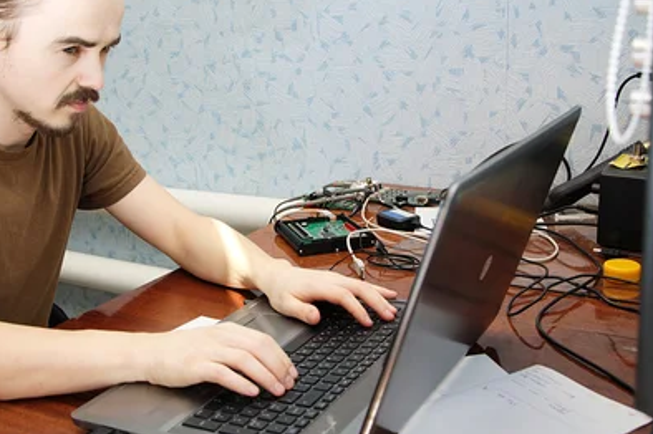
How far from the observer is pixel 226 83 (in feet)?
6.32

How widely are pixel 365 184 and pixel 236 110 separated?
0.43 metres

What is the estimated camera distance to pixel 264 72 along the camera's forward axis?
6.16 ft

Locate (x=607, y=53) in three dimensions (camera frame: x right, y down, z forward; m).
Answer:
(0.50, -0.29, 1.57)

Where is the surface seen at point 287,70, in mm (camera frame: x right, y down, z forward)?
(-83, -313, 1852)

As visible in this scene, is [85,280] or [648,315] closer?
[648,315]

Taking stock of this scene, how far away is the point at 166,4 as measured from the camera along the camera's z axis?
76.5 inches

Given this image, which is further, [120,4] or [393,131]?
[393,131]

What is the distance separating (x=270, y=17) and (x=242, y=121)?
0.24 meters

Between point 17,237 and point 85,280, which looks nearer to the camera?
point 17,237

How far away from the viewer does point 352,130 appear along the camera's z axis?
1.82m

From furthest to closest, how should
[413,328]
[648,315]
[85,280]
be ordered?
[85,280] → [413,328] → [648,315]

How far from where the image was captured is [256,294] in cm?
120

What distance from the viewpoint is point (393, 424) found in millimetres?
715

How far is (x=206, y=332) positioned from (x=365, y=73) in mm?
1002

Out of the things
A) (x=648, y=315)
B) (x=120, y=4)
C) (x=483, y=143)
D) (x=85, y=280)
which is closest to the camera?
(x=648, y=315)

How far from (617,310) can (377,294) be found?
1.02 ft

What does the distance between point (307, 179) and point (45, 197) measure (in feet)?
2.38

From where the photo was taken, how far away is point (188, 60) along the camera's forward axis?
196 centimetres

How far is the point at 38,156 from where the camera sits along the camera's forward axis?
4.17ft

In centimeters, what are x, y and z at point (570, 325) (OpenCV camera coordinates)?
(29, 13, 108)

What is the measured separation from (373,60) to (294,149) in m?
0.28

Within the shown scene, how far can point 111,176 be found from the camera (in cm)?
138
